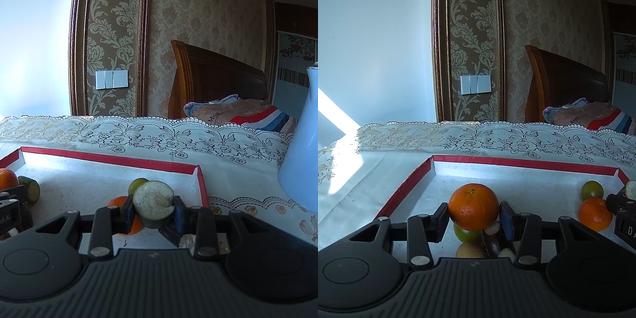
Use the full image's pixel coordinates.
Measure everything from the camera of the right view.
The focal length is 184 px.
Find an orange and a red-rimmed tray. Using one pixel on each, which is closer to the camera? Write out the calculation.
Orange: pixel (473, 207), depth: about 13.1 cm
Red-rimmed tray: pixel (525, 164), depth: about 26.4 cm
Comparison: 13.1 < 26.4
Closer: orange
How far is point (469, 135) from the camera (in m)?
0.46
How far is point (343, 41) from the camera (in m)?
0.46
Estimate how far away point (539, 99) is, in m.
1.03
